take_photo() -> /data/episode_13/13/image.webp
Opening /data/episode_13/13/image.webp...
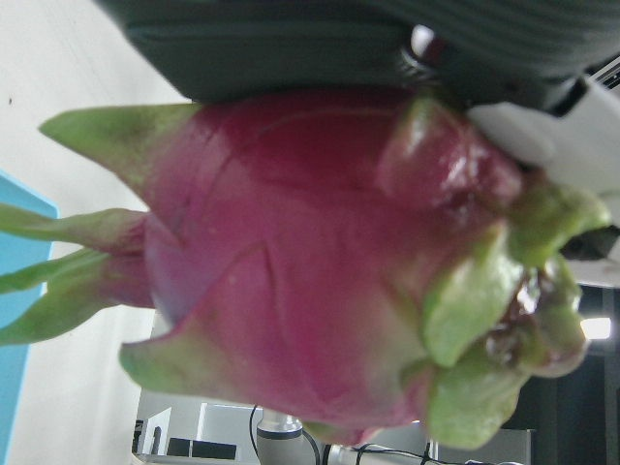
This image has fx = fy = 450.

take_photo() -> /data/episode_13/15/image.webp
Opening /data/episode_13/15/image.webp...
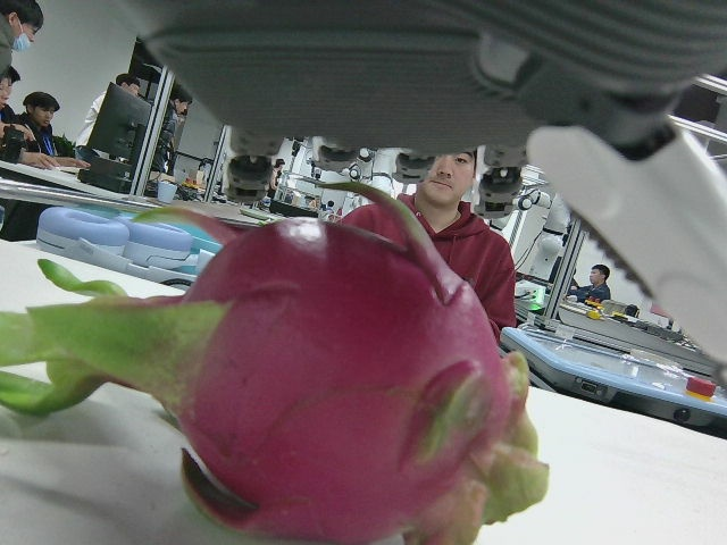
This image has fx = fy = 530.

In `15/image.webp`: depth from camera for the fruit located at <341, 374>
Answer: 5.4 inches or so.
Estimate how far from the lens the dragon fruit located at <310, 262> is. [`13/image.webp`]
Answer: It's about 3.6 inches away.
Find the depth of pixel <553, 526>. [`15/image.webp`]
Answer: Roughly 9.1 inches from the viewpoint.
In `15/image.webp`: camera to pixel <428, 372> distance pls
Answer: I'd estimate 5.5 inches.
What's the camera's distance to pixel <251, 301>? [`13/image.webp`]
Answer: Its depth is about 3.8 inches.
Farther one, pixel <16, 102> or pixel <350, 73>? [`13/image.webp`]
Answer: I think pixel <16, 102>.
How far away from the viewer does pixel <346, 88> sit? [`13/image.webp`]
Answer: About 3.7 inches.
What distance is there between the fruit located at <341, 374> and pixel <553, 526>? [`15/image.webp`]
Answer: About 6.1 inches.
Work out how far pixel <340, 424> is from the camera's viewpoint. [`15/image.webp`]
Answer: The camera is 5.4 inches from pixel <340, 424>.
